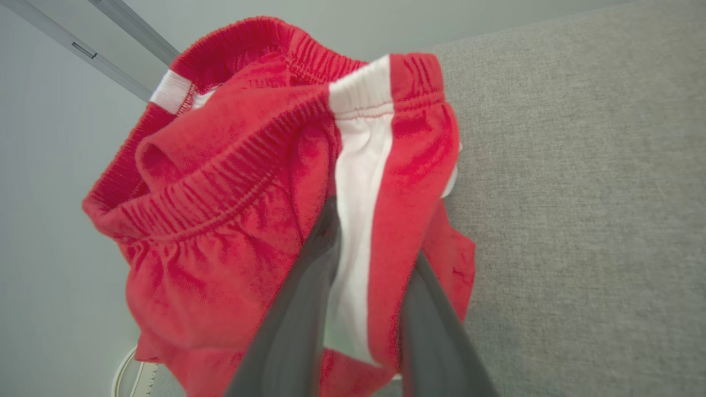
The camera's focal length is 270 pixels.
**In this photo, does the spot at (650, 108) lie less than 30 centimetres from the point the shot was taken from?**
yes

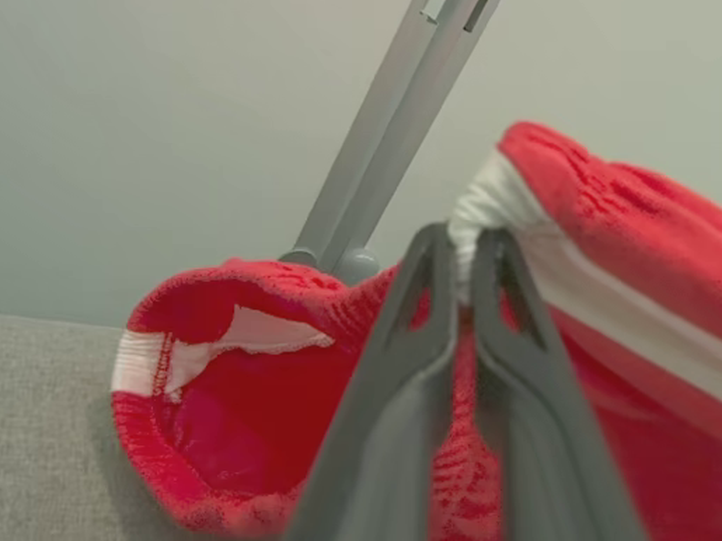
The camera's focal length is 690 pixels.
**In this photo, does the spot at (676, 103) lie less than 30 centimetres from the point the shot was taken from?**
no

